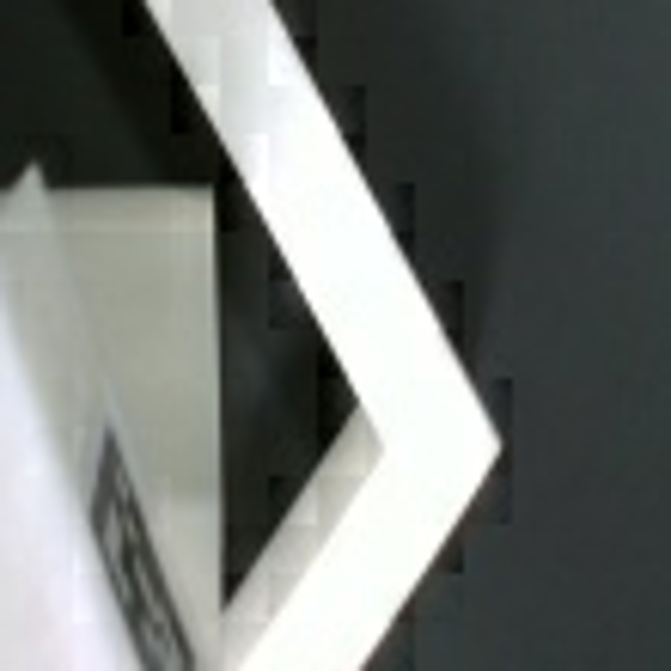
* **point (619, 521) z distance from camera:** 27.5 centimeters
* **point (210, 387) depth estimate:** 15.4 centimeters
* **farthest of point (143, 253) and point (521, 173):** Point (521, 173)
